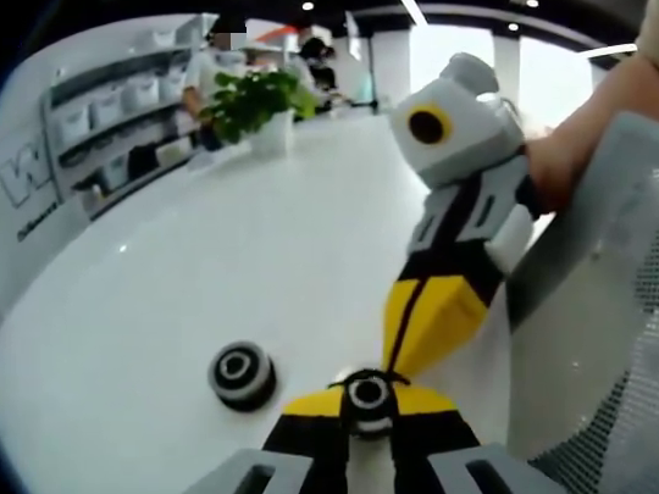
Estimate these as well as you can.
Input: Next: the spot at pixel (219, 378) or the spot at pixel (189, 233), which is closer to the camera?
Output: spot at pixel (219, 378)
Input: What distance is the spot at pixel (201, 444) from the camera at in mm?
Output: 111
Input: Depth reading at the spot at pixel (260, 64) in mm?
Output: 2680
